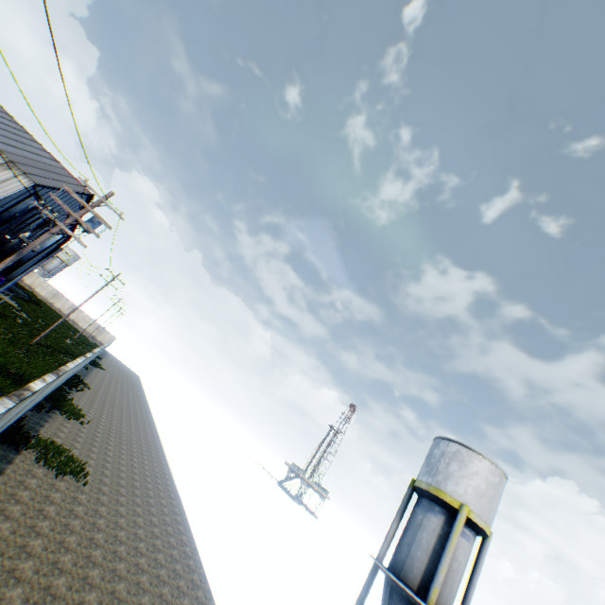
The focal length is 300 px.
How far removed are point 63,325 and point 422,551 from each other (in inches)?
2403

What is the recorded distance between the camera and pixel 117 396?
3581 centimetres

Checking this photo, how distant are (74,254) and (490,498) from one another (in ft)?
303

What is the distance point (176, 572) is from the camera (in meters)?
12.7

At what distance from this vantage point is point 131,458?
20.8 meters

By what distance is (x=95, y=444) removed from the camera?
59.9 ft

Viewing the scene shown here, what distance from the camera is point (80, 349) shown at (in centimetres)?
4459

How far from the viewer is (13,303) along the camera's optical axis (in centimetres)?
3928

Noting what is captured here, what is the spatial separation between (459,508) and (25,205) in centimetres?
5117

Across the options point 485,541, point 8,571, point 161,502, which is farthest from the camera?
point 161,502

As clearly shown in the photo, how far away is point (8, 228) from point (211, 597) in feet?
146

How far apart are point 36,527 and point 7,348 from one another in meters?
17.2

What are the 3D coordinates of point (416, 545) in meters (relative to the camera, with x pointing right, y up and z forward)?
(5.87, -12.54, 15.58)

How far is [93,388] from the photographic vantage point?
1204 inches

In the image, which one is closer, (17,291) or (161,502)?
(161,502)

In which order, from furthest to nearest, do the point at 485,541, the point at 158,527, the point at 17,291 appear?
1. the point at 17,291
2. the point at 485,541
3. the point at 158,527

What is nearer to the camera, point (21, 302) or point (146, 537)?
point (146, 537)

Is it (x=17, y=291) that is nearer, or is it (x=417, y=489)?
(x=417, y=489)

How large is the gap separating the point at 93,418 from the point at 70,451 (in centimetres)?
943

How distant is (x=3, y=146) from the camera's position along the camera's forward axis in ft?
107

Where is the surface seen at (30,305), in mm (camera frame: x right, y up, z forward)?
(-41918, -510, 46656)

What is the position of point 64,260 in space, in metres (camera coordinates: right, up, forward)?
(-58.45, 10.34, 74.38)

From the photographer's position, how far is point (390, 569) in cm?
1567
